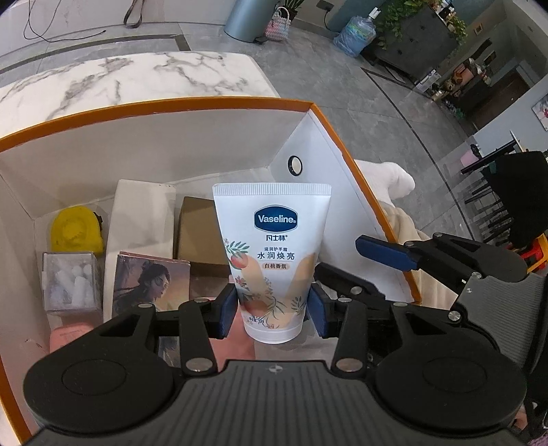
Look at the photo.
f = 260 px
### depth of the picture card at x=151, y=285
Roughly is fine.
Close to 0.16 metres.

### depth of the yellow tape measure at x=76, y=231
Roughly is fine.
Close to 0.17 metres.

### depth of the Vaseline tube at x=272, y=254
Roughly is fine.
Close to 0.13 metres.

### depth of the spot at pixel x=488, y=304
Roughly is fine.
Close to 0.10 metres.

